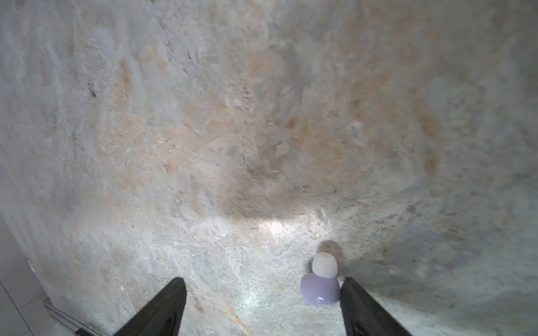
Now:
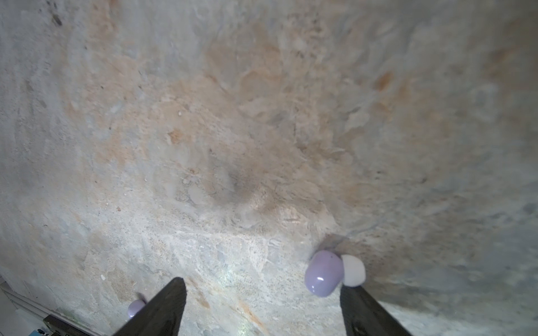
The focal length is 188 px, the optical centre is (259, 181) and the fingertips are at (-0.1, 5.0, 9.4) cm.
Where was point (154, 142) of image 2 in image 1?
[154, 172]
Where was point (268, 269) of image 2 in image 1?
[243, 272]
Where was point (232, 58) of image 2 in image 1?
[199, 112]
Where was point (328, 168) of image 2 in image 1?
[270, 185]
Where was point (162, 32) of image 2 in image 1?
[156, 98]
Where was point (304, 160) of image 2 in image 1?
[253, 180]
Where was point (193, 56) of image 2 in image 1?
[175, 112]
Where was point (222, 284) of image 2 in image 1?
[211, 289]
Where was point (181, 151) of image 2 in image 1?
[172, 178]
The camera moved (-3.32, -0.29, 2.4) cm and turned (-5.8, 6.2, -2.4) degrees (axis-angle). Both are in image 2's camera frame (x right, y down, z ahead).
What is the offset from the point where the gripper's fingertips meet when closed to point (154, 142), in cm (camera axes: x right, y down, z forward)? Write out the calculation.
Same point in image 1: (154, 172)
Lens distortion: small
With the camera's turn undone = (154, 172) rotated by (5.8, -6.2, 2.4) degrees = (125, 146)
Disparity in x = 125 - 154 = -29 px
Pixels from centre = 125 - 259 = -134 px
Depth = (focal length * move right - pixels from centre * move ahead) / disparity = (188 * (-3.32) - (-134) * 2.4) / (-29) = (-624.16 - (-321.6)) / (-29) = -302.56 / (-29) = 10.4 cm
Right of the camera ≈ -5.8 cm
Down from the camera ≈ -2.0 cm
From the fingertips = (right, down, depth) - fingertips = (-5.8, -2.0, 10.4) - (-0.1, 5.0, 9.4) = (-5.7, -7.0, 1.0) cm
Between the fingers? no
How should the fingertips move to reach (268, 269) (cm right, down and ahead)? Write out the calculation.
Same point in image 1: (243, 272)
Lens distortion: small
With the camera's turn undone = (243, 272) rotated by (5.8, -6.2, 2.4) degrees = (220, 250)
Disparity in x = 220 - 268 = -48 px
Pixels from centre = 220 - 259 = -39 px
Depth = (focal length * move right - pixels from centre * move ahead) / disparity = (188 * (-3.32) - (-39) * 2.4) / (-48) = (-624.16 - (-93.6)) / (-48) = -530.56 / (-48) = 11.1 cm
Right of the camera ≈ 0.5 cm
Down from the camera ≈ 4.8 cm
From the fingertips = (right, down, depth) - fingertips = (0.5, 4.8, 11.1) - (-0.1, 5.0, 9.4) = (0.6, -0.2, 1.7) cm
Between the fingers? no
